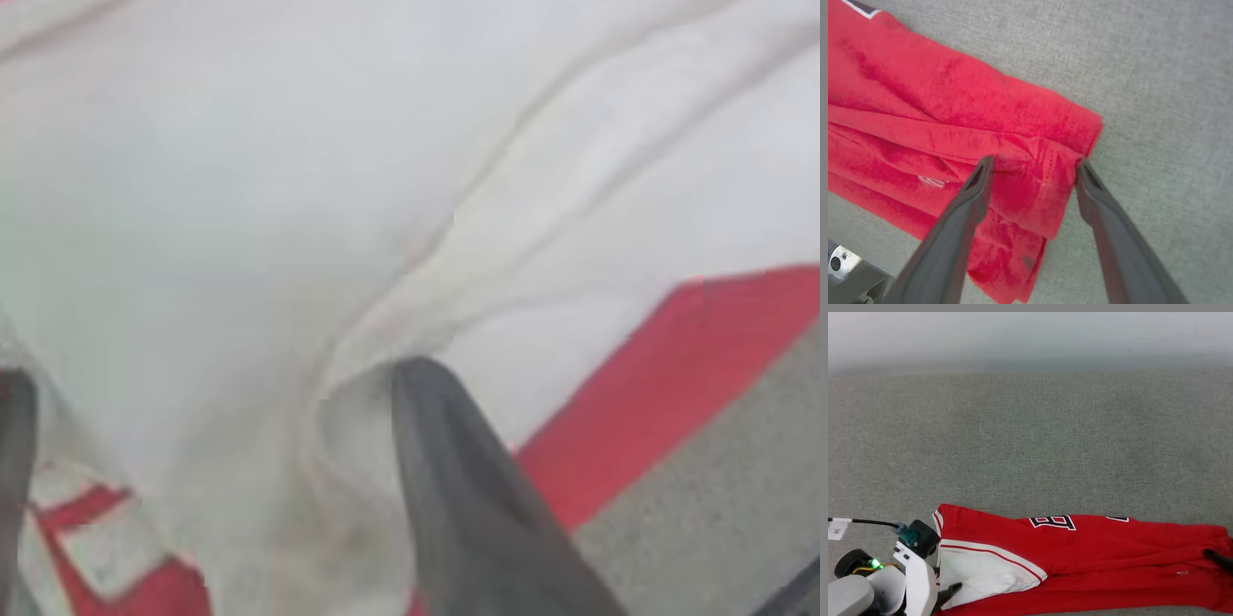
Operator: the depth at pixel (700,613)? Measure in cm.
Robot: 16.7 cm.
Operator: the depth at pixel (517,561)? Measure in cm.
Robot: 8.0 cm.
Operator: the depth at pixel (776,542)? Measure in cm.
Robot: 17.3 cm.
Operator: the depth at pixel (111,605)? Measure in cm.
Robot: 12.2 cm.
